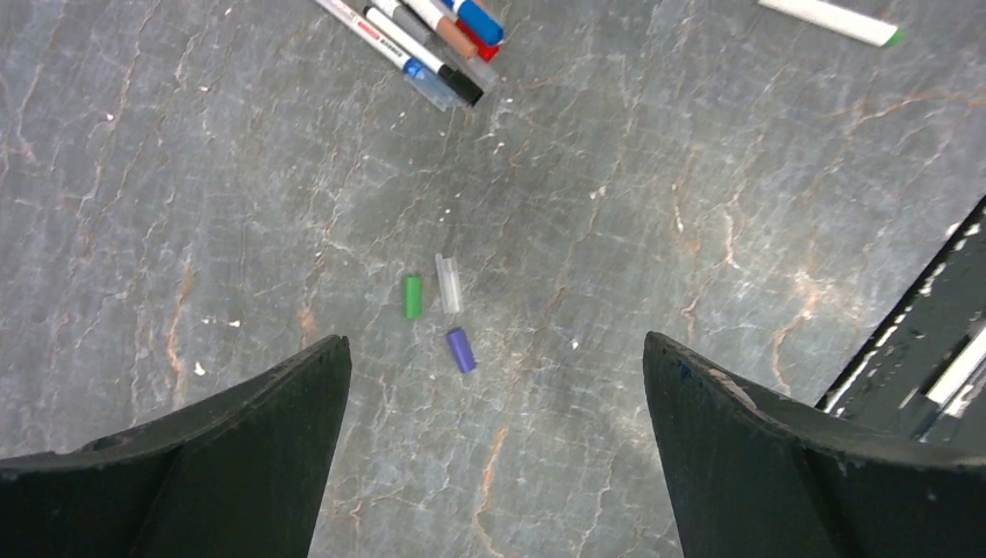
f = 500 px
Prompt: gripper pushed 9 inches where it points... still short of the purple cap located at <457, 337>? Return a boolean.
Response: false

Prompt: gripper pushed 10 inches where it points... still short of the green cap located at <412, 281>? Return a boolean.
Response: false

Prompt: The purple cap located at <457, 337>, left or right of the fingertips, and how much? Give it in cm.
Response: 2.8 centimeters left

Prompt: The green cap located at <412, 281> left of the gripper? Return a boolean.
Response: true

